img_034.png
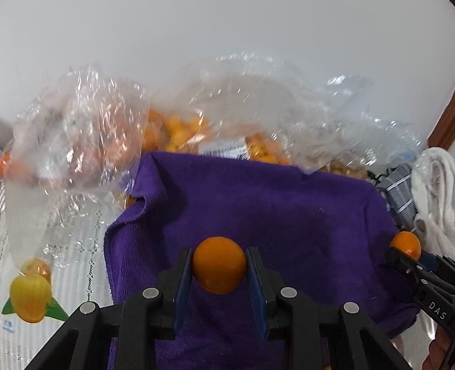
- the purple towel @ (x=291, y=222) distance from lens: 0.231 m
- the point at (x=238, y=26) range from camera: 0.219 m
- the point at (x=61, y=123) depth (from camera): 0.163 m
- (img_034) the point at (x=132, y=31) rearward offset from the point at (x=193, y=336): 0.076 m
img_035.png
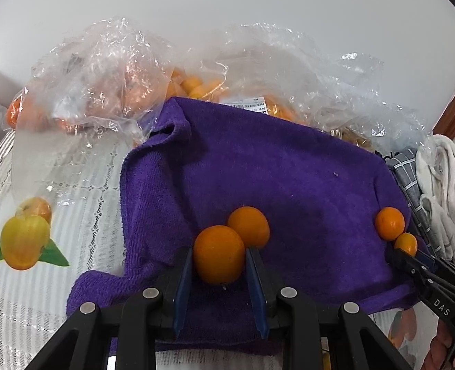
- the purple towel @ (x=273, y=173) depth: 0.218 m
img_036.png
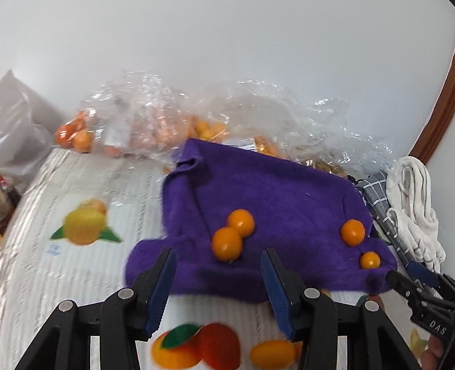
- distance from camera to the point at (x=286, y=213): 0.303 m
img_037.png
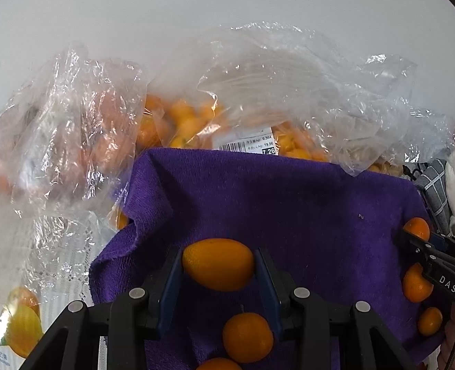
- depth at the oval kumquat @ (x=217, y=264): 0.104 m
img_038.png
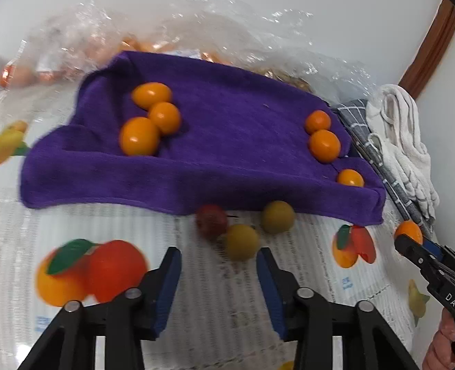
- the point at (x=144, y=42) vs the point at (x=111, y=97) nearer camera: the point at (x=111, y=97)
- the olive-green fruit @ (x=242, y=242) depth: 0.135 m
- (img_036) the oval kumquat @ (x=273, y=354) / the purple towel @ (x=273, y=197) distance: 0.224 m
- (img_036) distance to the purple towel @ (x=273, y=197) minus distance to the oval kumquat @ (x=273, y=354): 0.182 m
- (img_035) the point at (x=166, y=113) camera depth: 0.175 m
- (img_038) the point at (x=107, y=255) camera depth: 0.116 m
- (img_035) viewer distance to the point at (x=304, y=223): 0.186 m
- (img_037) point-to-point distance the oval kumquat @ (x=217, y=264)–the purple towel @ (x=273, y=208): 0.091 m
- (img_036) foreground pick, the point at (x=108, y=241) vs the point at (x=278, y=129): the point at (x=108, y=241)
